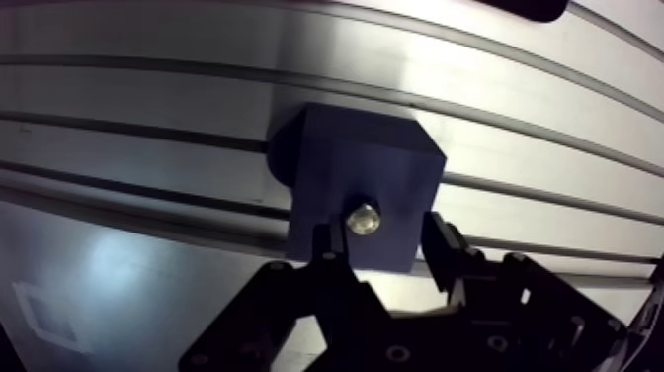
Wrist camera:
Which is closer to where the photo was taken from, the bolt at 363,218 or the spot at 129,262? Reply in plain English. Answer: The bolt at 363,218 is closest.
Which is closer to where the photo was taken from, the blue block at 361,158 or the spot at 154,289? Reply in plain English. Answer: The blue block at 361,158 is closest.
Which is closer to where the photo was taken from, the spot at 53,251 or the spot at 297,192? Reply in plain English. Answer: The spot at 297,192 is closest.
How far are the spot at 193,32 and the bolt at 363,218 from each other in cm? Reply in plain English. Answer: That's roughly 16.0 centimeters.
